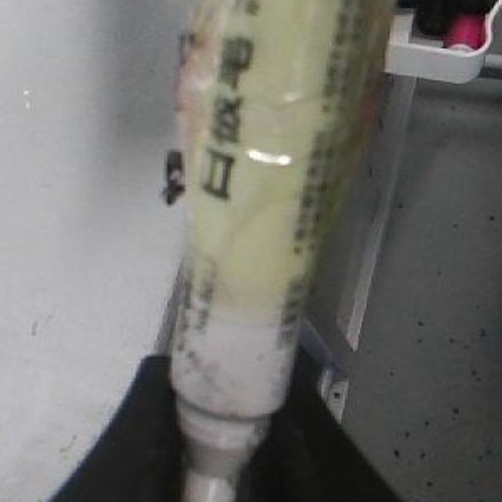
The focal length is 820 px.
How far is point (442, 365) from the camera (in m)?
1.008
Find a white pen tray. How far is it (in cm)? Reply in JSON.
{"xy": [422, 52], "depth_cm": 38.1}
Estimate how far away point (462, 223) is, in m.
1.071
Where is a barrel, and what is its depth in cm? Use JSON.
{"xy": [281, 153], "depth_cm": 8.2}
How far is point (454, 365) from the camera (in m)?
1.005
